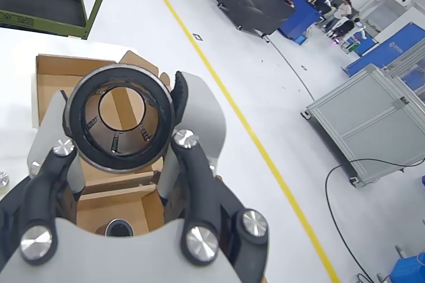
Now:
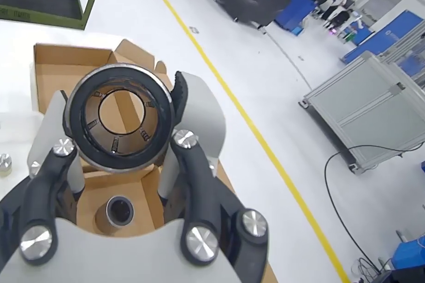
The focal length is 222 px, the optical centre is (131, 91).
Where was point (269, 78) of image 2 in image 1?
[272, 87]
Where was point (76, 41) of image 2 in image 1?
[79, 51]
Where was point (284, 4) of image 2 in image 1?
[289, 14]
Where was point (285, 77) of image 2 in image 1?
[288, 86]
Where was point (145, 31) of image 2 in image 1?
[149, 37]
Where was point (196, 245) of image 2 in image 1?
on the gripper
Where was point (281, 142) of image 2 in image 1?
[282, 153]
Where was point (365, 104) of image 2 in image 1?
[367, 117]
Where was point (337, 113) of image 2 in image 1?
[339, 125]
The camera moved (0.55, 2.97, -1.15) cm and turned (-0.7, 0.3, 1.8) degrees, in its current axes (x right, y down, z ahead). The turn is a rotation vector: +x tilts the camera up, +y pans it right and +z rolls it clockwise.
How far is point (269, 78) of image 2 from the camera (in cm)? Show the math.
Match in image 1: (272, 87)
Lens distortion: too large to triangulate
Estimated depth ≈ 280.0 cm
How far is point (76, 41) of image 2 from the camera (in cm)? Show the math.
Match in image 1: (79, 51)
Lens distortion: small
Corrected for the turn = (79, 51) rotated by (0.7, -0.3, -1.8) degrees = (76, 50)
Shift in y = 50 - 41 = 9 px, too small to triangulate
Estimated depth ≈ 70.3 cm
